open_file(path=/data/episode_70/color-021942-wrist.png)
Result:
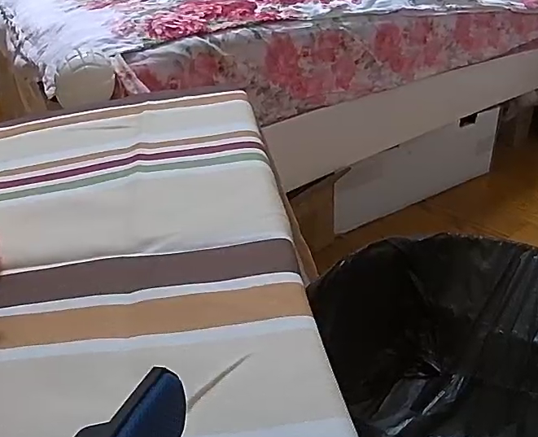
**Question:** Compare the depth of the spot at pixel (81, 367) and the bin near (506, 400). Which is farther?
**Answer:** The bin near (506, 400).

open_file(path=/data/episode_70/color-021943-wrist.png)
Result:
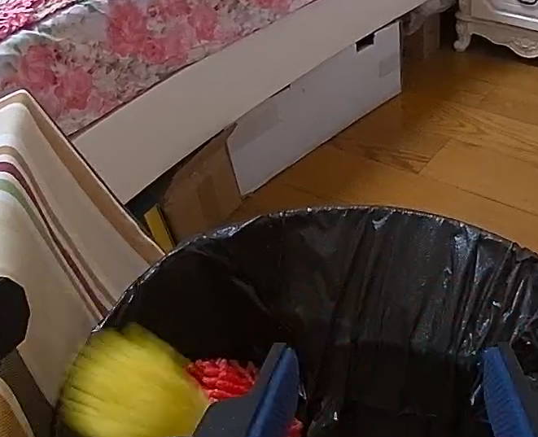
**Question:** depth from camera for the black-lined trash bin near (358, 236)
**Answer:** 29 centimeters.

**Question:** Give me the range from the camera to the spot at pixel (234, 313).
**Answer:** 31 centimeters.

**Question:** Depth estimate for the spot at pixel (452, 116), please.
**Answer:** 134 centimeters.

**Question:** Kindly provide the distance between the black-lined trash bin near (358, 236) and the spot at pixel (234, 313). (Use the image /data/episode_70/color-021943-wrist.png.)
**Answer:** 9 centimeters.

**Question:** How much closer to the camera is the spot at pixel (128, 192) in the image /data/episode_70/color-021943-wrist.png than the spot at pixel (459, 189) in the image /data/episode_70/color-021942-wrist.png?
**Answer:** 57 centimeters.

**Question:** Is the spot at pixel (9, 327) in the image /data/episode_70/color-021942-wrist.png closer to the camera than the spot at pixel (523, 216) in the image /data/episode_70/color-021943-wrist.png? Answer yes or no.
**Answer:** Yes.

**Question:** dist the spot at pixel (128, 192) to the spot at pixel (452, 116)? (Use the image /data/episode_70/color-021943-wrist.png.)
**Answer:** 92 centimeters.

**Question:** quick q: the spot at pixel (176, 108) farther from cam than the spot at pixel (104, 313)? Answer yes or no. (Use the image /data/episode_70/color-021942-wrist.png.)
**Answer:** Yes.

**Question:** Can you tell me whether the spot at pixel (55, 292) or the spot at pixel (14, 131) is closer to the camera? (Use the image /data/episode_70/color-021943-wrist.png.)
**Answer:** The spot at pixel (55, 292).

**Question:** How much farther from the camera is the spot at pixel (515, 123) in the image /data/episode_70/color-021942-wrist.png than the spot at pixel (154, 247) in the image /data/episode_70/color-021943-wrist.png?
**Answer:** 114 centimeters.

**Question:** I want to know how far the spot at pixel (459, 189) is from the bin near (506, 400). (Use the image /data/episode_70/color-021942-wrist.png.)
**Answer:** 123 centimeters.

